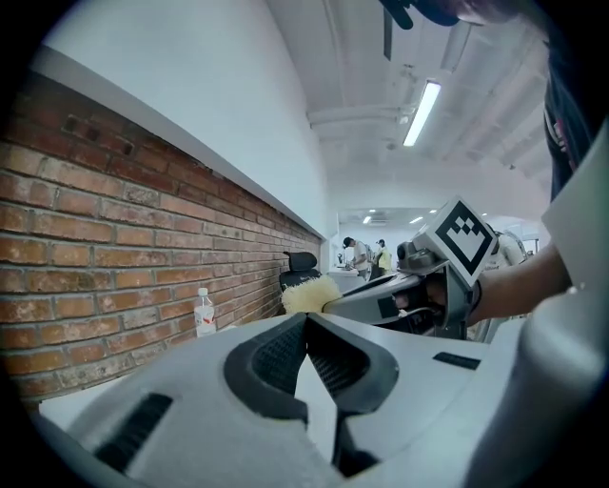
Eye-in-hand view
The camera's distance to the surface at [418, 153] comes out to 2.44 m.
The picture puts the surface at [426, 198] at a depth of 2.68 m.
In camera coordinates, the surface at [393, 149] has a depth of 2.12 m.
Along the camera's viewing axis, the surface at [345, 130] is 2.03 m out.
Between the surface at [331, 224] and the surface at [345, 130], the distance is 1.90 m.
From the lens, the surface at [331, 224] is about 3.19 m away.
Measured from the camera, the surface at [289, 115] is 0.96 m away.
